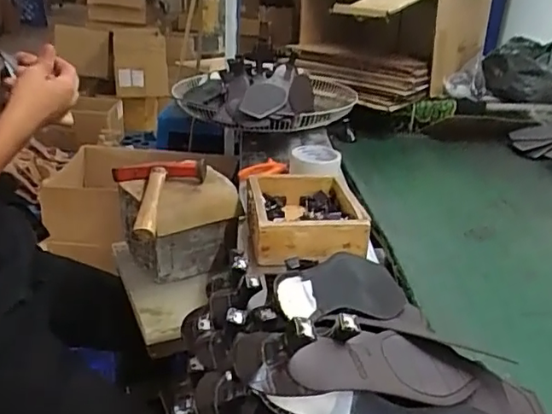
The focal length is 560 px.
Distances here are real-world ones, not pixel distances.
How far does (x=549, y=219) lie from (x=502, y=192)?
0.13 metres

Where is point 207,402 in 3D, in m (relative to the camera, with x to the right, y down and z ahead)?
(-0.056, 0.159, 0.453)

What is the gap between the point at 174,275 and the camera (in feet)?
3.05

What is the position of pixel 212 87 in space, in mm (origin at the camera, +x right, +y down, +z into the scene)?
(-160, -301, 1426)

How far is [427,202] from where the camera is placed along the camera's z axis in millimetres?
1093

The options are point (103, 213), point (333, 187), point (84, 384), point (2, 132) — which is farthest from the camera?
point (103, 213)

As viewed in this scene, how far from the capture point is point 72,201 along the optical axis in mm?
1375

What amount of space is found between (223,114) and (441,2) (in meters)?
0.81

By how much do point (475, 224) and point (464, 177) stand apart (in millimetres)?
309

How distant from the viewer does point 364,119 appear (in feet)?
5.24

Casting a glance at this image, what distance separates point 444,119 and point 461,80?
0.14 meters

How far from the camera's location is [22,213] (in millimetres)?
886

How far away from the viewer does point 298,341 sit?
1.205ft

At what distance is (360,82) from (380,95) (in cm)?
9.5

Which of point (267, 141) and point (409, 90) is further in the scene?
point (409, 90)

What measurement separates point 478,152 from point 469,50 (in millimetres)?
457

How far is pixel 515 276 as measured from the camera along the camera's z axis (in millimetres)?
792

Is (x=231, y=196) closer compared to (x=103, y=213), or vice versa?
(x=231, y=196)

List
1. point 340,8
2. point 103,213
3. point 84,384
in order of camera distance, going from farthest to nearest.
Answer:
point 340,8
point 103,213
point 84,384

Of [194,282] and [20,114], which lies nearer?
[20,114]

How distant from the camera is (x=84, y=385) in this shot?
2.678 ft

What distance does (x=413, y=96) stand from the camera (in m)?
1.59

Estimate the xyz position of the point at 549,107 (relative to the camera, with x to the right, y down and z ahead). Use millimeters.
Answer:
(785, -284, 1625)
